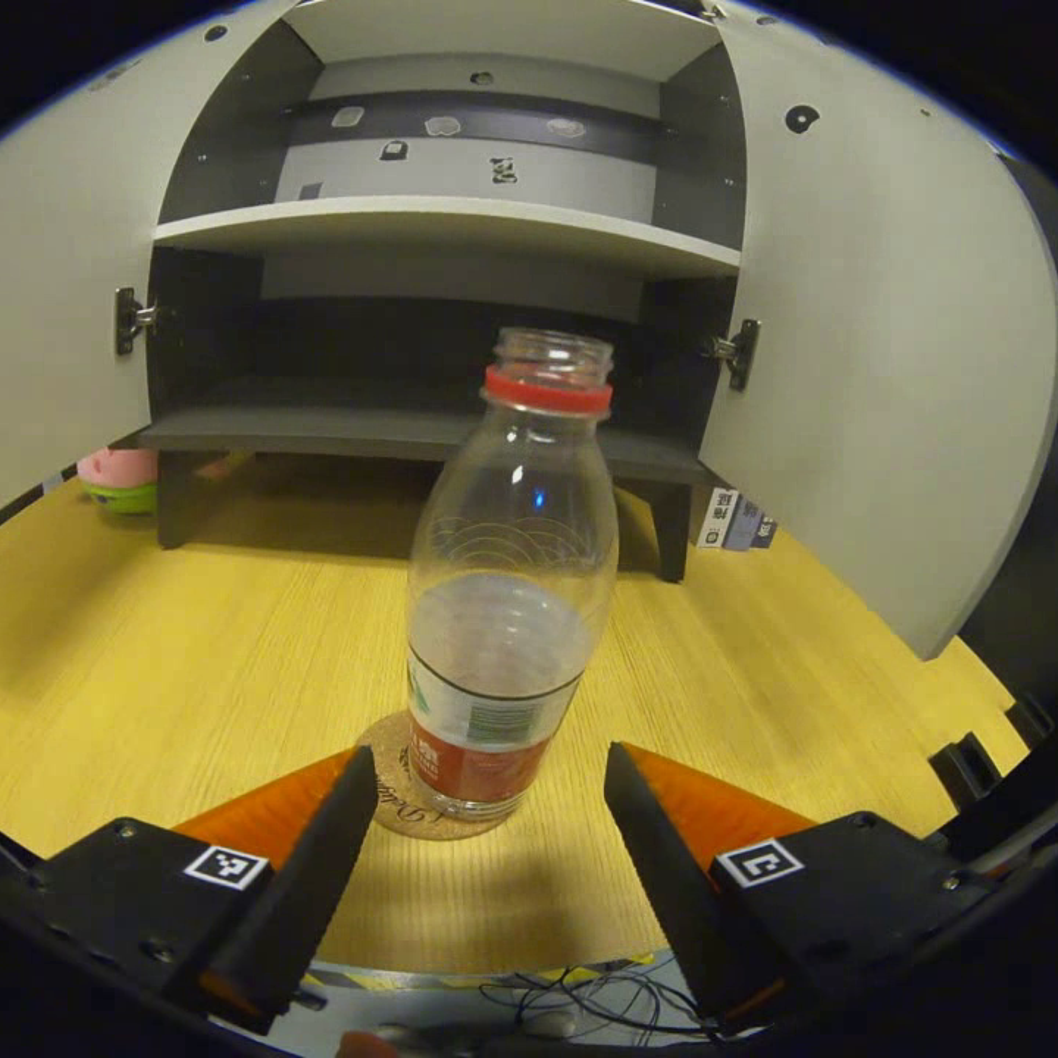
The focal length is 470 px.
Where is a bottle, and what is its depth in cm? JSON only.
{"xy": [513, 545], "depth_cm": 10.7}
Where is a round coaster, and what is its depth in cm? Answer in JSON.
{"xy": [409, 817], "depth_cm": 17.7}
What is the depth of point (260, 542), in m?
0.37
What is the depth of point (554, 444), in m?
0.10
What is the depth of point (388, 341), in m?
0.49
